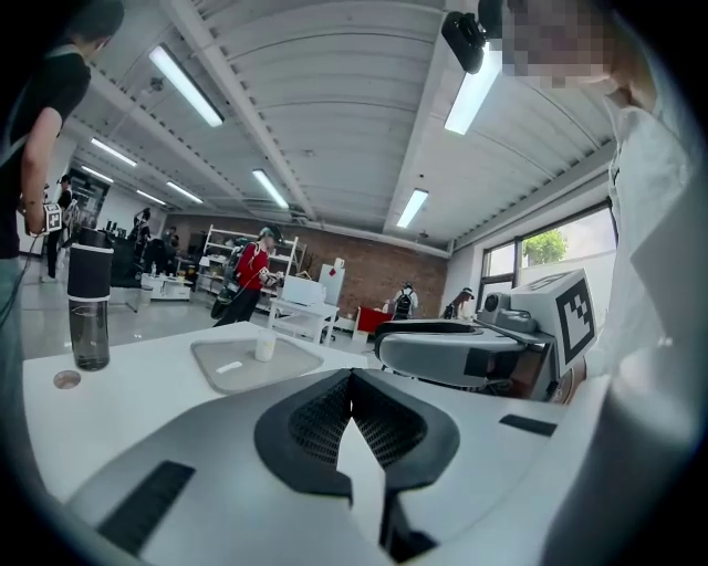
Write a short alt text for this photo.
Gripper's view of a white table in a busy workshop

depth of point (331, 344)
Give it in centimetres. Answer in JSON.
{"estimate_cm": 309}

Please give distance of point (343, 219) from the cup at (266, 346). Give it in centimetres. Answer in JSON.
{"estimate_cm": 433}

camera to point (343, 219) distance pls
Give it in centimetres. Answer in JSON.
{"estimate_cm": 431}

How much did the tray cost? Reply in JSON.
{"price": null, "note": "can't tell from the photo"}

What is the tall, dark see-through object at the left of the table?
A bottle

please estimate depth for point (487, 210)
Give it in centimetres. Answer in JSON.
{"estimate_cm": 235}

